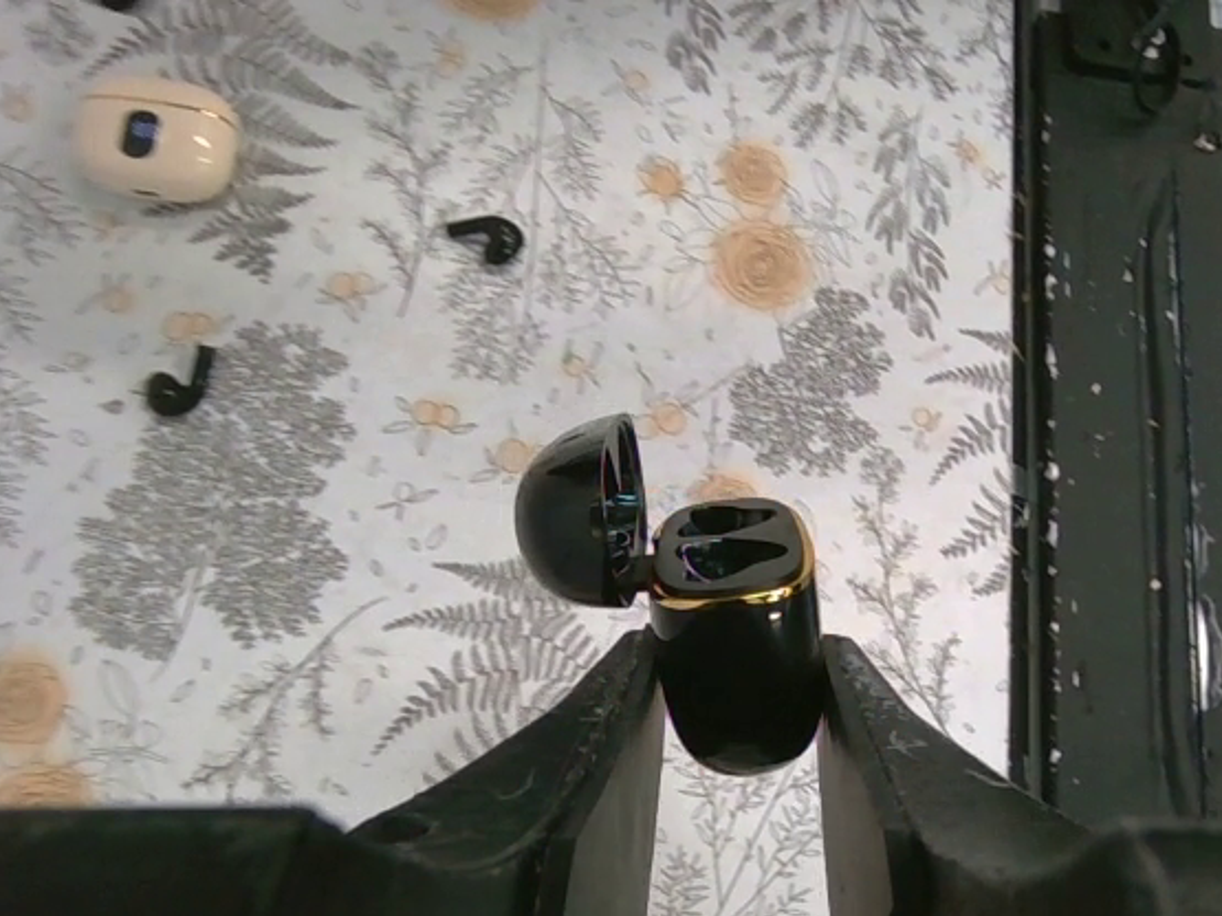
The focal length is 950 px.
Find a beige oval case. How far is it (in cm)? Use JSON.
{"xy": [155, 126], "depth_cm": 34.0}
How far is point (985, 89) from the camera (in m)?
0.425
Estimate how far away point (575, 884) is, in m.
0.074
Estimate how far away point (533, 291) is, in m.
0.372
